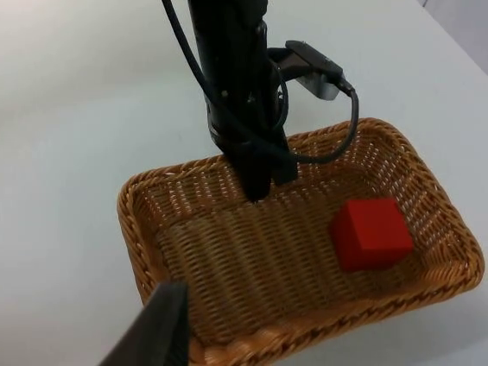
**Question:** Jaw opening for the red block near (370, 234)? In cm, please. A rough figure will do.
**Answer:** 7 cm

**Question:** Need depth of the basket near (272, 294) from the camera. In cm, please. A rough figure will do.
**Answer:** 48 cm

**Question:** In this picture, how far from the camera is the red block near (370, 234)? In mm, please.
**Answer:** 463 mm

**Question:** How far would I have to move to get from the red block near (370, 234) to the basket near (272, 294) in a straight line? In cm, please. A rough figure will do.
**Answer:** 10 cm

